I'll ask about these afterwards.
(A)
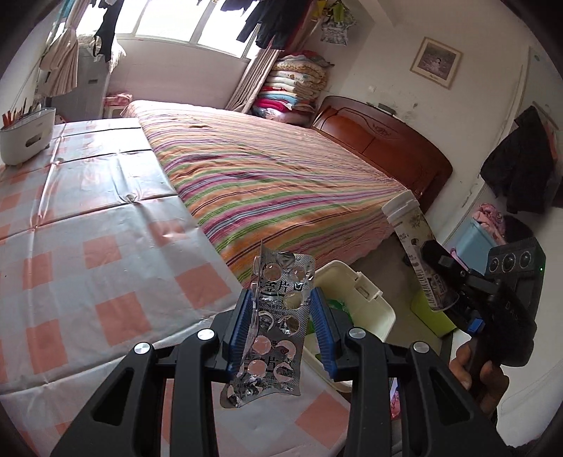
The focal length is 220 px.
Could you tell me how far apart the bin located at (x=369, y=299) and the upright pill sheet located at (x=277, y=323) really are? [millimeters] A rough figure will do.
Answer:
324
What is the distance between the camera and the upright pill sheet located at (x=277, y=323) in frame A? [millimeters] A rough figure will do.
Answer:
121
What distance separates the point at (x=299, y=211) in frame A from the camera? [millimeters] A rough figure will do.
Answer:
509
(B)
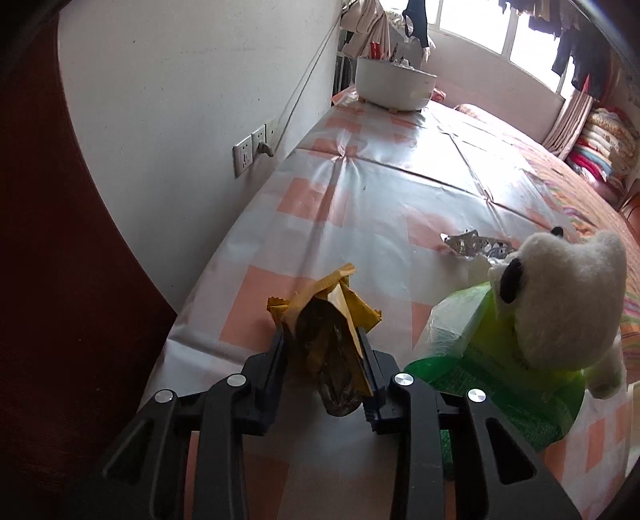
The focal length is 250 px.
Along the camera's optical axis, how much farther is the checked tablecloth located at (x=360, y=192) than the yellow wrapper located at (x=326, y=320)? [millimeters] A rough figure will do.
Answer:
130
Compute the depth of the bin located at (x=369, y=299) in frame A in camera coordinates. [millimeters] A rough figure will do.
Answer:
385
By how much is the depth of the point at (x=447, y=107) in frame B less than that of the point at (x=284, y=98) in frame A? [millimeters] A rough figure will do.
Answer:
1542
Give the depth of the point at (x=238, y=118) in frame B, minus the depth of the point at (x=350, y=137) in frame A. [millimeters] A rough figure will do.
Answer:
-1616
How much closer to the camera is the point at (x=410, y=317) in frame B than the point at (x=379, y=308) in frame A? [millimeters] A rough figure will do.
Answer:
219
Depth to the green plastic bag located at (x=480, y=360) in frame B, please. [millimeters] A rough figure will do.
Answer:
107
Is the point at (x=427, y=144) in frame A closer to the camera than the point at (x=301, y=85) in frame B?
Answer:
no
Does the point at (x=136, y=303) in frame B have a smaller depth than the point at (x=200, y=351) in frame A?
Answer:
no
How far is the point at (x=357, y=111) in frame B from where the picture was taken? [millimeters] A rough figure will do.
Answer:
407
